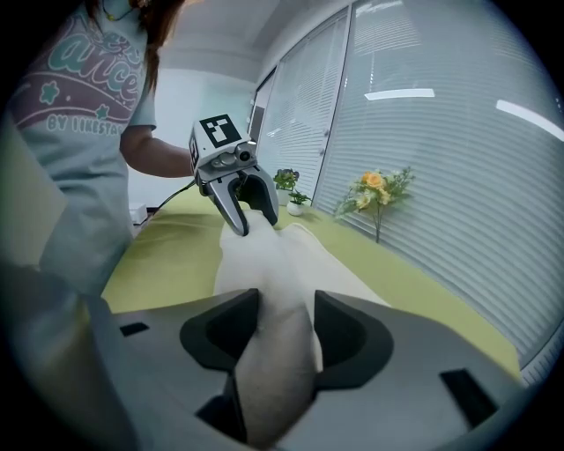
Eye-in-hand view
- What's the distance to the surface at (199,121) from the camera position? Give it in mm.
- 142mm.
- Depth to the surface at (235,127), please. Give it in mm.
- 175mm.
- Which is at less depth: the surface at (198,176) or the surface at (335,105)?
- The surface at (198,176).
- Which is closer: the surface at (332,127), the surface at (267,136)?
- The surface at (332,127).
